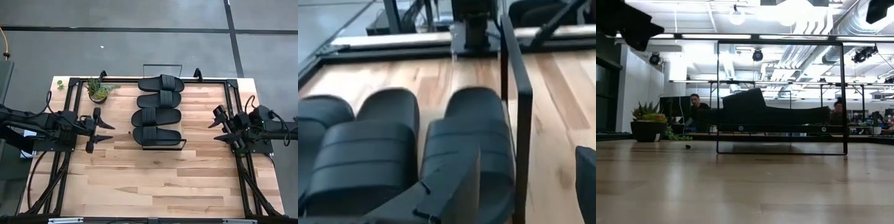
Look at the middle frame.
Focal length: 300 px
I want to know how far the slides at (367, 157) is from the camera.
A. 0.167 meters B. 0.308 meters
B.

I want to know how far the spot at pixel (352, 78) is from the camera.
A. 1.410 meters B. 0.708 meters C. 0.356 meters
B.

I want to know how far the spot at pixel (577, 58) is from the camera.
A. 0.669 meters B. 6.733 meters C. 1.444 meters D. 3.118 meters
A.

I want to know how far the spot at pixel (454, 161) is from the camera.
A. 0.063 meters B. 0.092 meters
B.

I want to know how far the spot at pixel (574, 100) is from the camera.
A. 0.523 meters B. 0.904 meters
A.

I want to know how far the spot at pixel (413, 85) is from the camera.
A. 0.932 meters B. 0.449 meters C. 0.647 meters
C.

